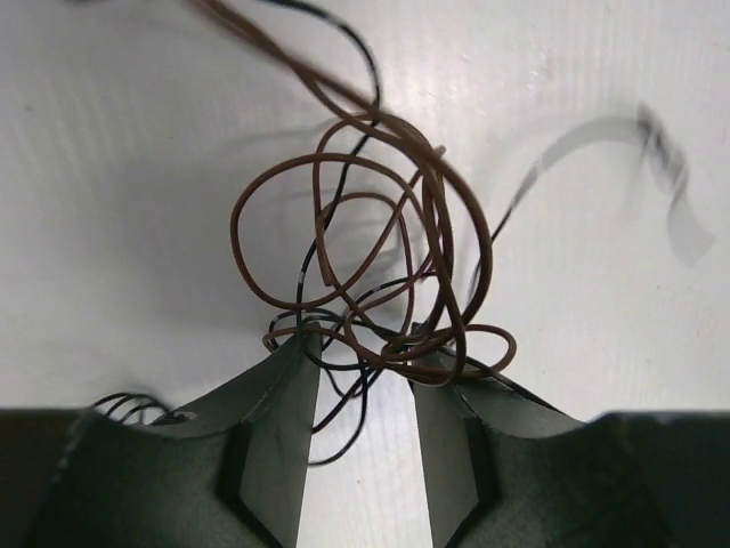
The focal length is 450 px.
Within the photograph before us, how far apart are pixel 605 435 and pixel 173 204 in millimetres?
118

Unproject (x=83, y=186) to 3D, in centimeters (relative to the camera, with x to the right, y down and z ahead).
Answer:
(-7.4, -2.5, 11.5)

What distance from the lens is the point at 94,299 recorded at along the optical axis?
0.420ft

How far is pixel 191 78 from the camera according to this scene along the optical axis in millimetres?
110

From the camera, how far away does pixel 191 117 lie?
0.114m

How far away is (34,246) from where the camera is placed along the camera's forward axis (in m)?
0.119

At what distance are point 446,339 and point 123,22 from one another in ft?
0.365

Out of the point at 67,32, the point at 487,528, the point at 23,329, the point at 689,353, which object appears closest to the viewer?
the point at 487,528

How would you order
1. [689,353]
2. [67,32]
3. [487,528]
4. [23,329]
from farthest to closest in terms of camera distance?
1. [689,353]
2. [23,329]
3. [67,32]
4. [487,528]

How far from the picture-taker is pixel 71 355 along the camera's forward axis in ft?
0.438

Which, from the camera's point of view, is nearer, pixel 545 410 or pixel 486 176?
pixel 545 410

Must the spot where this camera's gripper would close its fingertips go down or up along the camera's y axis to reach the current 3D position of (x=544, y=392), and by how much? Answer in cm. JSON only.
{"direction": "down", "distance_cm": 2.8}

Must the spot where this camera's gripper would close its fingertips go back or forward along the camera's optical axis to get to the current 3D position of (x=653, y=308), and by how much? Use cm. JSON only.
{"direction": "forward", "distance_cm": 2.4}

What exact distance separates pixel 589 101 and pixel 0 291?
0.178m

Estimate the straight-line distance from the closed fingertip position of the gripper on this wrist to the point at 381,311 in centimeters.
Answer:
1.0

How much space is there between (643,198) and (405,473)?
0.137 metres

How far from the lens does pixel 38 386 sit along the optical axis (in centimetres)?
13.5

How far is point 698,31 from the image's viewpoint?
13.2 centimetres

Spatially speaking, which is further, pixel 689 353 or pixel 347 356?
pixel 689 353

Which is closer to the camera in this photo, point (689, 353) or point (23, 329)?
point (23, 329)

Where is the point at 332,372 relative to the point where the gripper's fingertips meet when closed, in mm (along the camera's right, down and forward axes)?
(-11, 15, 6)

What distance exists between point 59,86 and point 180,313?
0.066 meters

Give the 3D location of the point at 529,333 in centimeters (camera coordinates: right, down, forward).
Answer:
(6.0, 2.0, 16.6)

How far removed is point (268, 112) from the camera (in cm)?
11.7

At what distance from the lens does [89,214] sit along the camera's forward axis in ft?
0.389

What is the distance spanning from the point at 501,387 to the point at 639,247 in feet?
0.346

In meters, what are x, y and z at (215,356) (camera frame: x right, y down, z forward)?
(-0.049, 0.024, 0.143)
